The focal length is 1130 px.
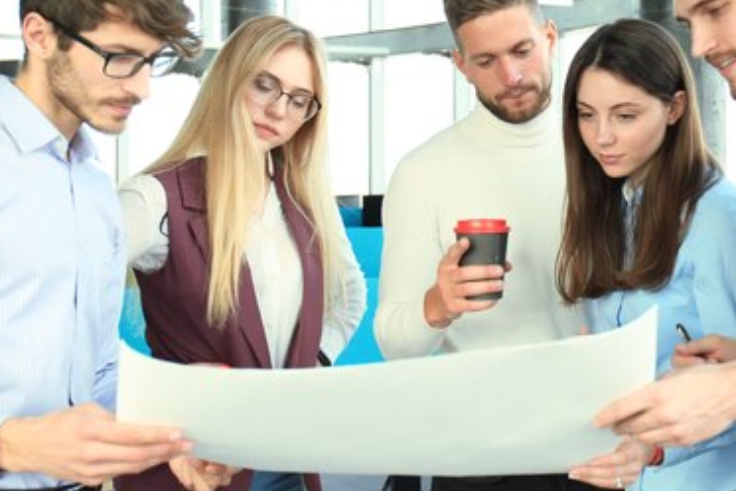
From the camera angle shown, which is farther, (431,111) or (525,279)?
(431,111)

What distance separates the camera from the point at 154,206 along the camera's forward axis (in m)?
1.85

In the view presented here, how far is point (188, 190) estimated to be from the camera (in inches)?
74.5

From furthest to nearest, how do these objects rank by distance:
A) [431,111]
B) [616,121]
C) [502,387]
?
[431,111], [616,121], [502,387]

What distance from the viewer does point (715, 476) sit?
1603mm

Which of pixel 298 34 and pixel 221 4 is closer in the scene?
pixel 298 34

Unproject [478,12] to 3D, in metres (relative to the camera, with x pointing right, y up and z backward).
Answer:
(0.19, 0.41, -1.97)

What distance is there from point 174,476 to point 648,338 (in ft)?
3.00

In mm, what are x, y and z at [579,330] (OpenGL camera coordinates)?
(355, -143, -1888)

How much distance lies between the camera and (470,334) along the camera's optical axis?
6.34 ft

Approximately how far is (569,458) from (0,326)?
711 millimetres

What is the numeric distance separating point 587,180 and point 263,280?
579 millimetres

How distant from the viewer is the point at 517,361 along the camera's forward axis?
3.66ft

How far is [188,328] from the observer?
188cm

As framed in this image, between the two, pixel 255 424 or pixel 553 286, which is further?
pixel 553 286

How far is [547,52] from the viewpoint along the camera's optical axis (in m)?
2.05

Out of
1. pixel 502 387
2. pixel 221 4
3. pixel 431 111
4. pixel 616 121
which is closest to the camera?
pixel 502 387

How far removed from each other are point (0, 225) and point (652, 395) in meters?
0.81

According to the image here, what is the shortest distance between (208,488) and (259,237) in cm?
50

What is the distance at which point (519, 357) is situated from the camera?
1109 millimetres

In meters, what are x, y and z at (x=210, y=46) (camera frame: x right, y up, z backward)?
(-1.32, 1.67, -9.55)

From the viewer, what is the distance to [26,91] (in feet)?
5.04

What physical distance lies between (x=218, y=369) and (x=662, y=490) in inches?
30.5
